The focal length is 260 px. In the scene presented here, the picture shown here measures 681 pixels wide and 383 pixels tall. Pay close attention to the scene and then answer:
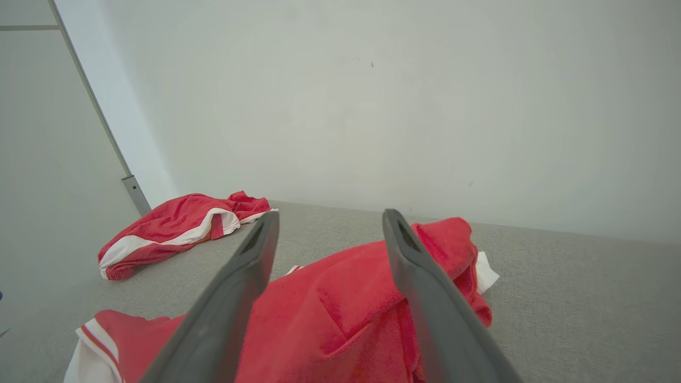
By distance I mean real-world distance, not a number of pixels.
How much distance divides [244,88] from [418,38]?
46.7cm

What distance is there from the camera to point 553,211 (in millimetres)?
467

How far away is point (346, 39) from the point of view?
52.2cm

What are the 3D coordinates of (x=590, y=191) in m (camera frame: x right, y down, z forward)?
(0.419, -0.035, 0.426)

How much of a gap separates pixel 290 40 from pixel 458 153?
44.3cm

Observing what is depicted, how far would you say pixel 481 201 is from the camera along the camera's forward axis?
0.522m

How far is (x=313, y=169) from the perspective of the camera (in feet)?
2.295

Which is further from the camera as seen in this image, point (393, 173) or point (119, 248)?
point (393, 173)

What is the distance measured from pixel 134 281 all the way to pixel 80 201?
769 mm

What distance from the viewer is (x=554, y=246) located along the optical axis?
0.304 metres

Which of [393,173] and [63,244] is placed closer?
[393,173]

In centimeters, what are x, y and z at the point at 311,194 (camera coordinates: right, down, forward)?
(-8.4, -5.0, 74.0)

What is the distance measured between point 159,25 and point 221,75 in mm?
283

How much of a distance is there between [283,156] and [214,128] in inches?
11.14

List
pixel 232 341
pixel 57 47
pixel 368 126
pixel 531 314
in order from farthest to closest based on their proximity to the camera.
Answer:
pixel 57 47 → pixel 368 126 → pixel 531 314 → pixel 232 341

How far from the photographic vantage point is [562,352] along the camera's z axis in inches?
7.56

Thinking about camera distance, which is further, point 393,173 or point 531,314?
point 393,173

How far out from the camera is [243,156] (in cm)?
81.4

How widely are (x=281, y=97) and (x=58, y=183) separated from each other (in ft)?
2.662

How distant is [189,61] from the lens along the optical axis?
2.505 feet

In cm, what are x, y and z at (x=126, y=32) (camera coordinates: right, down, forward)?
(-73.1, -61.3, 85.3)

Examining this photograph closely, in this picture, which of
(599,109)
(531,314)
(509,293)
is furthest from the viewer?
(599,109)

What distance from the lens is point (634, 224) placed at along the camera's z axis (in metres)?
0.413
